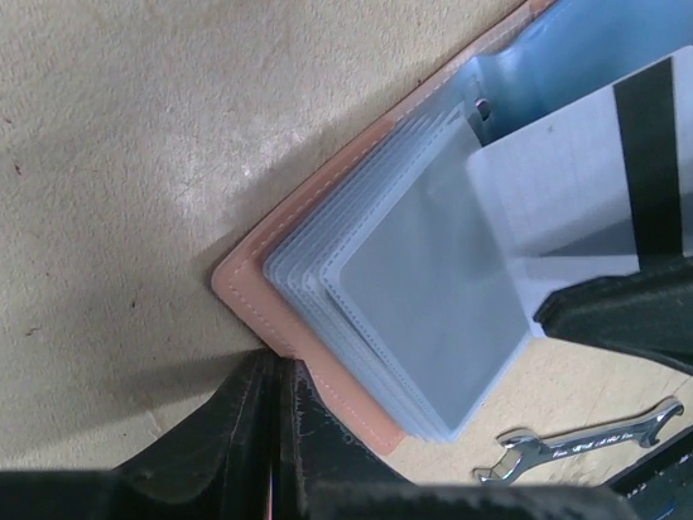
How far away does the spot at x=592, y=221 sit from the point where this was shot? Measure in cm. That's 15.3 cm.
How far away does the spot at x=586, y=129 sit from the point where this was shot? Measure in cm. That's 13.5 cm.
How far away does the spot at x=670, y=325 sit from the point where this was shot? Measure in cm. That's 13.2 cm.
